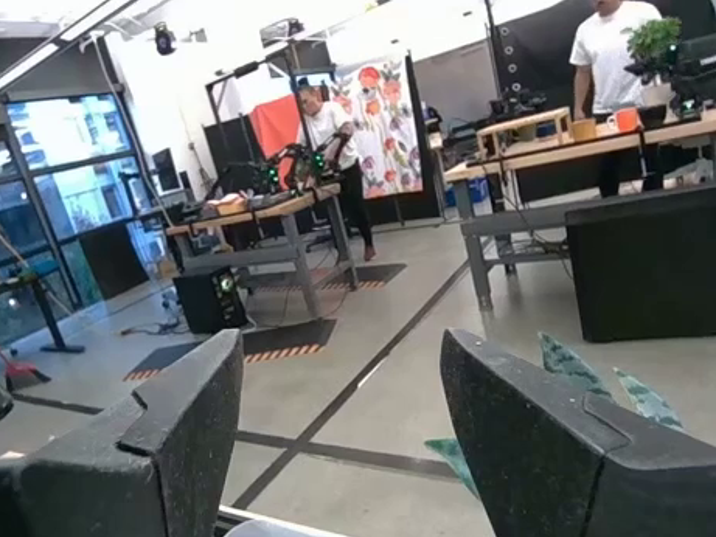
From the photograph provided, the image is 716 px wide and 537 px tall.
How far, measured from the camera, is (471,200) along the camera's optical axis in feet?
9.353

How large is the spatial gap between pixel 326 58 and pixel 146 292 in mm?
3038

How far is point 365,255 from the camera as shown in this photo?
15.103ft

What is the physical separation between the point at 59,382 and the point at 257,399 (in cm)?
182.0

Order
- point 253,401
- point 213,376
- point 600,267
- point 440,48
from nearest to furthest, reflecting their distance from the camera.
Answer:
point 213,376 < point 600,267 < point 253,401 < point 440,48

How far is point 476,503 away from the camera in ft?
5.238

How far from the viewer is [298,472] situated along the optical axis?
192.7 centimetres

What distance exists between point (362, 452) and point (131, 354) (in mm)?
2398

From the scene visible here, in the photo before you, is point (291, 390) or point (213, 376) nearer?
point (213, 376)

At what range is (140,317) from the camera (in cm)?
448.3

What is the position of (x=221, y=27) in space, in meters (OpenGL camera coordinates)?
(-1.367, 2.410, -4.919)

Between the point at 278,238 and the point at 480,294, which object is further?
the point at 278,238

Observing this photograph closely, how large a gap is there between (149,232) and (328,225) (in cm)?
242.9

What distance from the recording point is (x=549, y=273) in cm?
328.4

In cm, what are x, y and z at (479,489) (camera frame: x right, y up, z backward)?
(2.2, -4.0, -9.4)

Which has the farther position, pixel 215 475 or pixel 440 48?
pixel 440 48

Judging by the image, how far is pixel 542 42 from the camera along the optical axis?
3916 millimetres

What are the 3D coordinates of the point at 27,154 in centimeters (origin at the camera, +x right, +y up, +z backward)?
(-310.3, 107.4, -443.4)

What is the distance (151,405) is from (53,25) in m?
5.645

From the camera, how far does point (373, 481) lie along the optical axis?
179.1 centimetres

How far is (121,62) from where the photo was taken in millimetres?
4927

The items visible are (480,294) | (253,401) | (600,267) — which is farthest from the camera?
(480,294)

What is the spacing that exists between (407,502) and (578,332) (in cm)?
128.2
